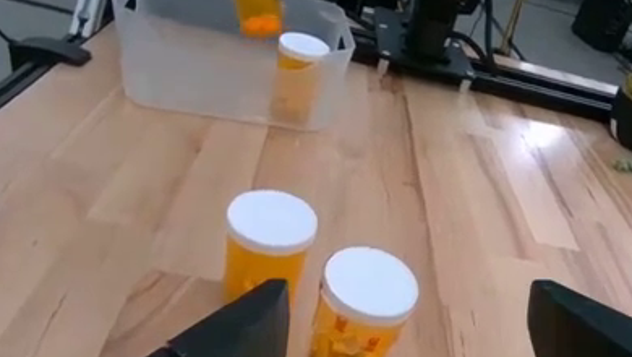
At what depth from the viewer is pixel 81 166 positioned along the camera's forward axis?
385mm

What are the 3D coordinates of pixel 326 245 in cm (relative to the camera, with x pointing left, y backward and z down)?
(-0.8, -36.2, 4.7)

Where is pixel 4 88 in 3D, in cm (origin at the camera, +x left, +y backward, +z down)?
(24.8, -45.0, -7.1)

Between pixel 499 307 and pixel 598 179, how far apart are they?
27.4 centimetres

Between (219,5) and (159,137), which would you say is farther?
(219,5)

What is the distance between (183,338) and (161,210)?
297 millimetres

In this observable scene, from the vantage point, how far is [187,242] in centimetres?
34.0

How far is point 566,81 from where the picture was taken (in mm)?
710

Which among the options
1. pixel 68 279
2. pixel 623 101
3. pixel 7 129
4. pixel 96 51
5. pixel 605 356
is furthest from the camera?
pixel 623 101

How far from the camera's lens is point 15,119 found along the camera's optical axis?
1.373 feet

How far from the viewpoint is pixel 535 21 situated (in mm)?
4509

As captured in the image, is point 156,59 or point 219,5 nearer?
point 156,59

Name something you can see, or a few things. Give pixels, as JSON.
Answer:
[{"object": "clear bin", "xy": [227, 64]}]

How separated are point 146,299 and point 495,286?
22.8cm

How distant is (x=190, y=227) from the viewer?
1.155ft

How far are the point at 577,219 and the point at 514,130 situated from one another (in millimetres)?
162

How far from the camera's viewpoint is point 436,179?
466mm

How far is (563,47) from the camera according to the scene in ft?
13.301
